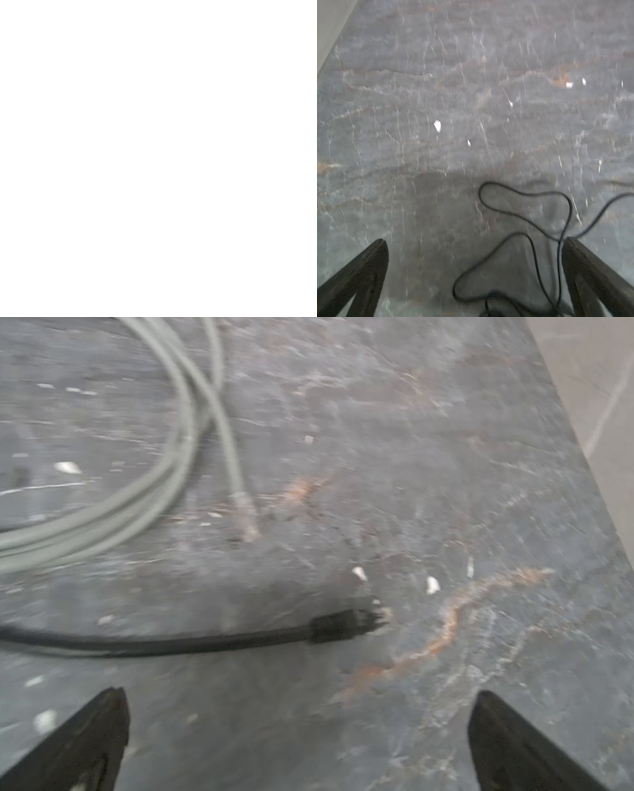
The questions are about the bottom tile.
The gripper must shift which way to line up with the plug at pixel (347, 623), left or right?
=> right
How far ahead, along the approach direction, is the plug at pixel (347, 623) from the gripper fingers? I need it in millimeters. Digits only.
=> 71
